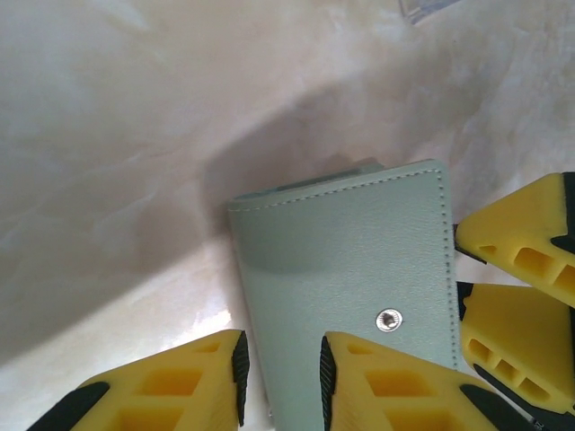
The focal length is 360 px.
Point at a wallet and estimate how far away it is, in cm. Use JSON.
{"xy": [346, 251], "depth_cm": 10.5}
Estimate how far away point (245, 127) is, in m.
0.127
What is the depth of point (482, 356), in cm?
15.8
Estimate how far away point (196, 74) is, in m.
0.115
